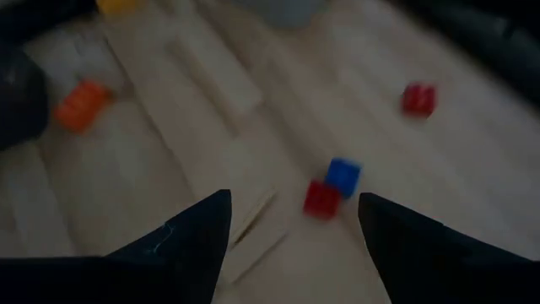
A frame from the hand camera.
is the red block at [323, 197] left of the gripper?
nope
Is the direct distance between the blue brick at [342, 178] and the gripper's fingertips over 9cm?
yep
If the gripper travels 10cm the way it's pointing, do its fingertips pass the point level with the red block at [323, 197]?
nope
